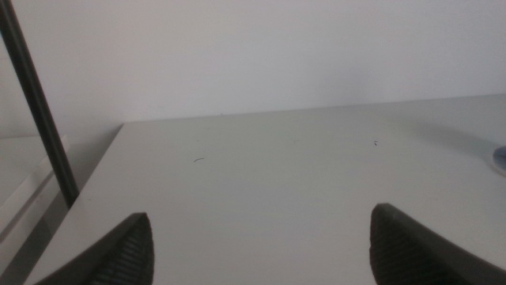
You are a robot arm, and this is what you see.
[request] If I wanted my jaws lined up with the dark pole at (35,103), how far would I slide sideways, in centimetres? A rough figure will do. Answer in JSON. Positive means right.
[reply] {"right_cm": -25}
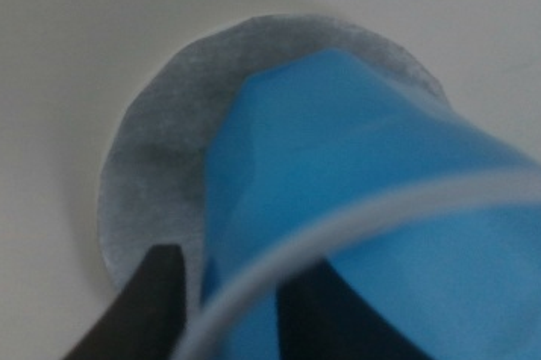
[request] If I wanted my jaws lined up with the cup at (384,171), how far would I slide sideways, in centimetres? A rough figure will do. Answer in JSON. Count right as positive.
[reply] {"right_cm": 4}
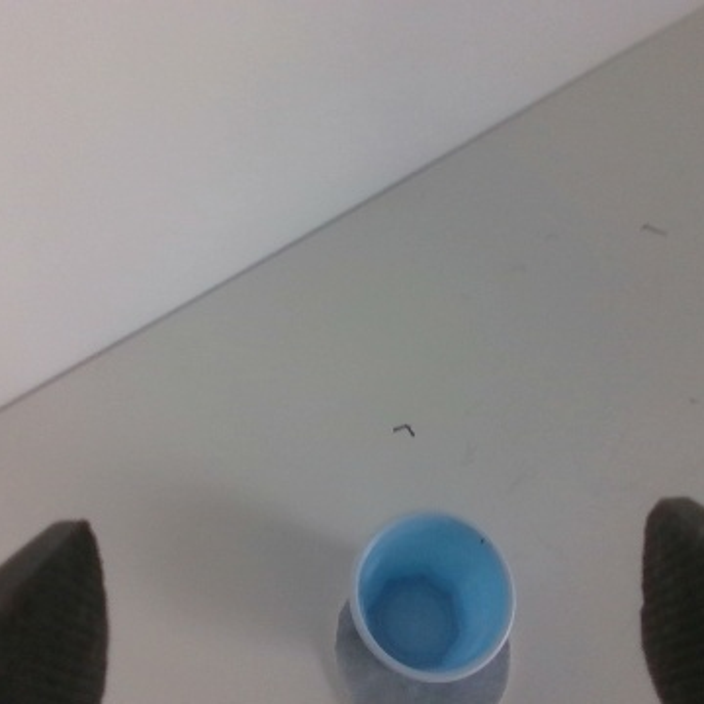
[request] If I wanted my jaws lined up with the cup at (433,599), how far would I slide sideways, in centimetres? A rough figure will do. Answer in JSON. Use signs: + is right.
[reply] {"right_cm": 4}
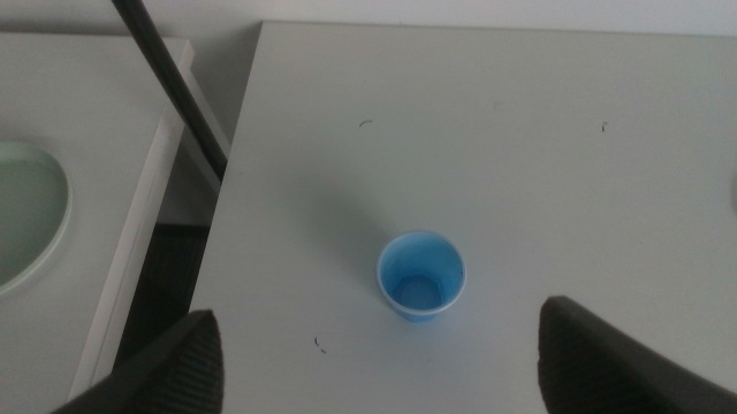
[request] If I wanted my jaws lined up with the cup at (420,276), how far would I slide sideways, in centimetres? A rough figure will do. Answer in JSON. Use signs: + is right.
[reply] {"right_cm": 4}
